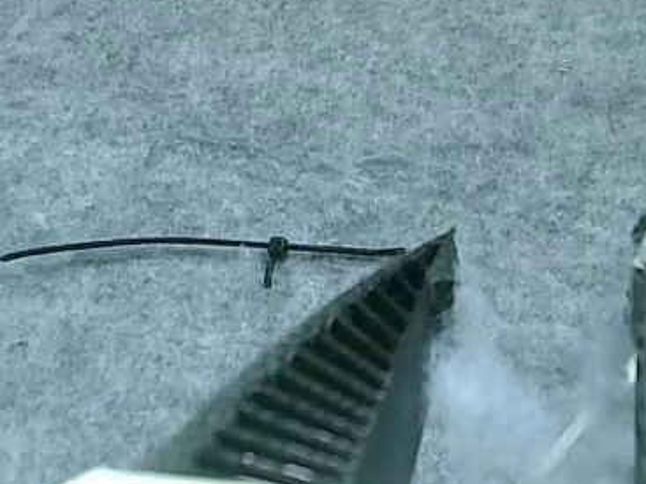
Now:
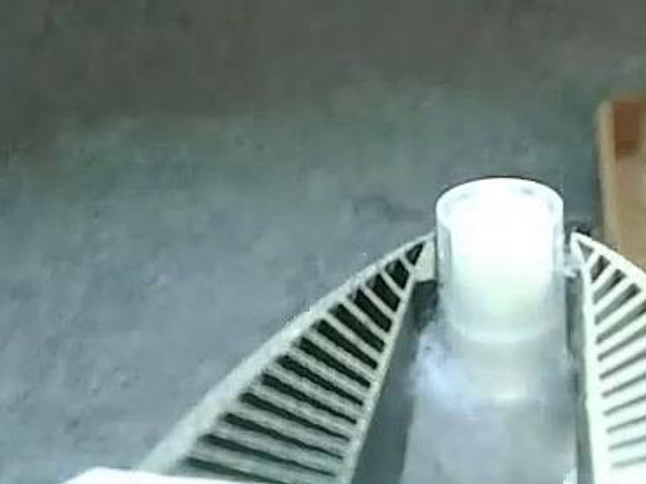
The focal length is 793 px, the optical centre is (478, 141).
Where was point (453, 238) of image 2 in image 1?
moved
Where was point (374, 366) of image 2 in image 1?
on the gripper
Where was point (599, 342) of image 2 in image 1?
on the gripper
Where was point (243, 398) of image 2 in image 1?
on the gripper
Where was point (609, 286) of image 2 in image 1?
on the gripper
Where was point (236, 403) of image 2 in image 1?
on the gripper
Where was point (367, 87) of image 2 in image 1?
out of view
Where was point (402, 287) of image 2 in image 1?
on the gripper
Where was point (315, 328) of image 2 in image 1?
on the gripper
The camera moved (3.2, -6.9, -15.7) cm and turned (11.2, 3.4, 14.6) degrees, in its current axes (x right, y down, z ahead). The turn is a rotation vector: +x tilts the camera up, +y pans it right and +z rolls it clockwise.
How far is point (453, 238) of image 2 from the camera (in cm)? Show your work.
Same point in image 1: it moved, so can't triangulate
Depth ~ 11.9 cm
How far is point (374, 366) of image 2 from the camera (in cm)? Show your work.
Same point in image 1: it moves with the camera, so can't triangulate
Depth ~ 10.4 cm
